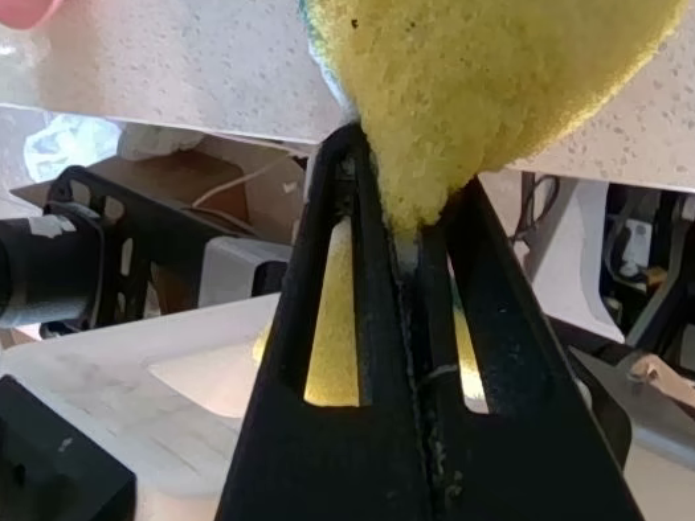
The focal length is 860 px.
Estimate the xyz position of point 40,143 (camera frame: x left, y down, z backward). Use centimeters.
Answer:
(85.6, -32.7, -231.7)

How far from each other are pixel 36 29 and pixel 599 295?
81.5 cm

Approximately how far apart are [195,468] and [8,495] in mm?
77

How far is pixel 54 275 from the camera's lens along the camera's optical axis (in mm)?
653

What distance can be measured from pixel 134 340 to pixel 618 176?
0.752 ft

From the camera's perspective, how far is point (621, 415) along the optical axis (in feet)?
1.425

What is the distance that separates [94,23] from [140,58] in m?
0.054

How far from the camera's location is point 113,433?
0.319 metres

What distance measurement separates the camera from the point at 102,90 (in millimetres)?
603

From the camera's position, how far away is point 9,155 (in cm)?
252.1

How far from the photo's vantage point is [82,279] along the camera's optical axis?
0.668m

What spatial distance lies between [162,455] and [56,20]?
413 millimetres

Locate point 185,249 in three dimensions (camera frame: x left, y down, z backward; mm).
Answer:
(122, -10, -635)

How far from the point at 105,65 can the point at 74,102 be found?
0.065m

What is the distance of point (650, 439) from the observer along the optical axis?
1.384ft

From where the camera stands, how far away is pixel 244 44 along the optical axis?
479mm

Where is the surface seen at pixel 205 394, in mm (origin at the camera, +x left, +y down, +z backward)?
(69, 64, -416)

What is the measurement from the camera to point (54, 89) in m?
0.647
